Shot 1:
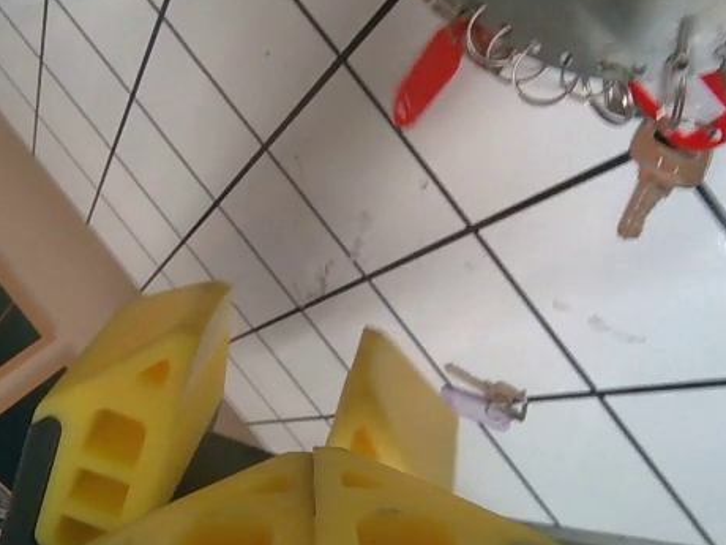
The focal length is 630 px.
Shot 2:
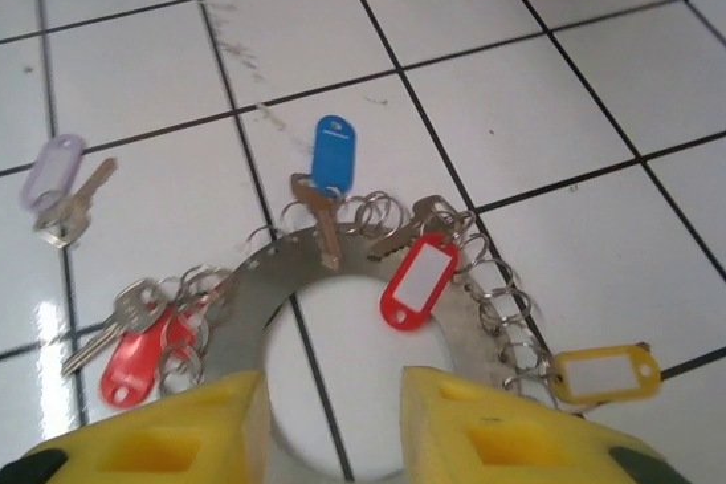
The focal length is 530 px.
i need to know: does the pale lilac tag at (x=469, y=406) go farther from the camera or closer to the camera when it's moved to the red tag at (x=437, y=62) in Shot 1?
closer

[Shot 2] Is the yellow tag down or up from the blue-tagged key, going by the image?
down

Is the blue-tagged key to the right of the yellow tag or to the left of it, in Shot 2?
left

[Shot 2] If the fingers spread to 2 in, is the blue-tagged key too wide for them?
No.

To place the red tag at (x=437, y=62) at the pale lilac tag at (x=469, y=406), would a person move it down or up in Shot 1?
down

